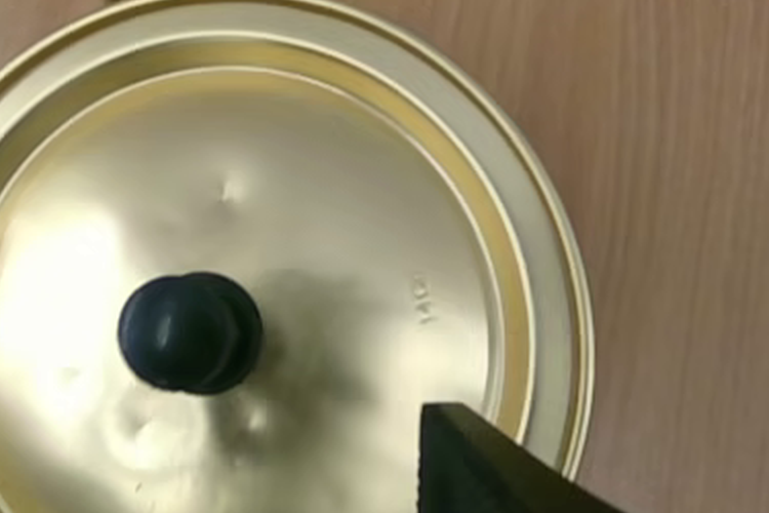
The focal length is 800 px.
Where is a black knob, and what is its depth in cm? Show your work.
Position in the image: (191, 329)
Edges: (190, 273), (190, 390)
Size in pixels = 390 - 273 = 117 px
True size ~ 2.3 cm
Distance from the camera = focal length * true size / size in pixels = 800 * 2.3 / 117 = 15.7 cm
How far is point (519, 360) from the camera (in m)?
0.17
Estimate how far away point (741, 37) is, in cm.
24.1
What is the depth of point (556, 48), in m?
0.25
